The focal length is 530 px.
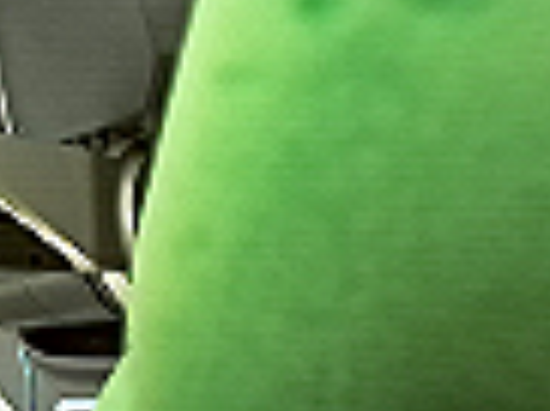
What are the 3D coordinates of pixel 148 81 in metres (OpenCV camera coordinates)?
(-0.099, -0.097, 0.401)

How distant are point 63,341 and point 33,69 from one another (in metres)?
0.245

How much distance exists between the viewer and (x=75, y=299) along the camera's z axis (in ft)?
1.084

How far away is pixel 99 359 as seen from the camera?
1.378 feet

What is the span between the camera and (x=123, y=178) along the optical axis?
0.315m

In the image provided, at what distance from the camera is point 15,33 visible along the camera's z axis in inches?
17.09

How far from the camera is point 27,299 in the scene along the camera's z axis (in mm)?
342

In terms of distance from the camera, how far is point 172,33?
14.14 inches

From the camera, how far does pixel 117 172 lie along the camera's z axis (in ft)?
1.035

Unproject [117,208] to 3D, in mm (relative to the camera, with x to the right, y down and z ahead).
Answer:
(-95, 2, 308)

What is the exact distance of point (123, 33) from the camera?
0.399m

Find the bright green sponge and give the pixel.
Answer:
(432, 214)
